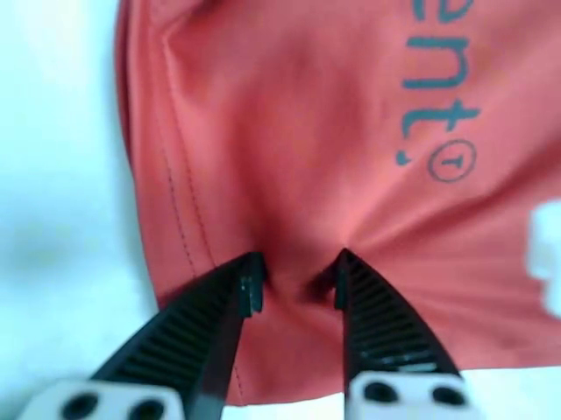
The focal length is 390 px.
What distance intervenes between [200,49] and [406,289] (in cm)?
10.3

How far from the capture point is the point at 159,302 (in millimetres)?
118

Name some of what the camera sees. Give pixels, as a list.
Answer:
- red shirt (298,131)

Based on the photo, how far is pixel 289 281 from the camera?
13.5 centimetres

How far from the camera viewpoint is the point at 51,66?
9.0 cm

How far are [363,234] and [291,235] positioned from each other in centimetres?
2.4

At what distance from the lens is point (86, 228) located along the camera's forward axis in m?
0.107

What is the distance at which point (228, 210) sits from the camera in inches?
4.82

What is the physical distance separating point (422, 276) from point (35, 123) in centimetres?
12.5

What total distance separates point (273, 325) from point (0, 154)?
0.096m

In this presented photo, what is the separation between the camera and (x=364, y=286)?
0.110m

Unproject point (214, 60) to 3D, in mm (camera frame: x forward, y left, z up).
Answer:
(104, 17, 39)

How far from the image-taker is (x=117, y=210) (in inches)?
4.16

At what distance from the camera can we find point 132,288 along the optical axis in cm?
11.6

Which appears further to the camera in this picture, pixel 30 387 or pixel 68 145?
pixel 30 387

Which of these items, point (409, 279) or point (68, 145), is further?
point (409, 279)

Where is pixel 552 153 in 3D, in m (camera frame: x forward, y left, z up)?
(0.126, -0.086, 0.018)
